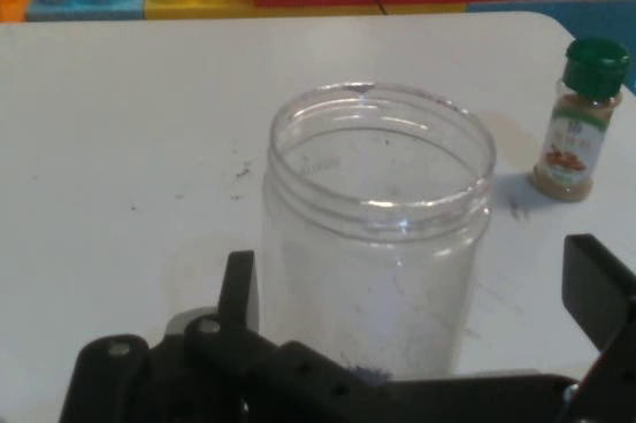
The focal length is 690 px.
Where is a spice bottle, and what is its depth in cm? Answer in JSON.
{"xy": [589, 89], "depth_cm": 40.9}
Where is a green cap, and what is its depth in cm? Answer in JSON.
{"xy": [596, 67], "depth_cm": 40.0}
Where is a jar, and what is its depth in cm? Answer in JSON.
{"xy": [338, 215], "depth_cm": 16.9}
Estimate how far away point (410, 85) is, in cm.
57.0
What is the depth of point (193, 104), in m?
0.537
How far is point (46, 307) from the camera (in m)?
0.362
